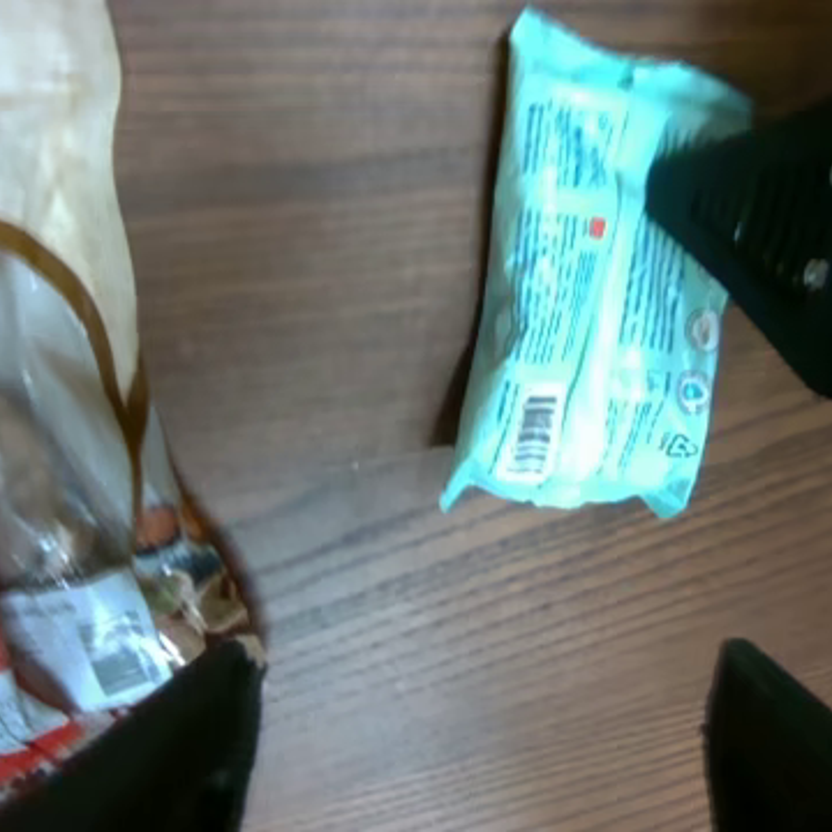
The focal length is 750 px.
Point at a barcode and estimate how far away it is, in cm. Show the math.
Position in the image: (539, 428)
Edge pixels: (523, 479), (548, 395)
Apparent size = sqrt((548 - 523)^2 + (479 - 395)^2) = 88 px
True size ≈ 2.5 cm
Distance from the camera = focal length * true size / apparent size = 750 * 2.5 / 88 = 21.3 cm
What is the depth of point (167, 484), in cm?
20.7
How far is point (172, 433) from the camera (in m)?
0.213
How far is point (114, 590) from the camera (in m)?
0.196
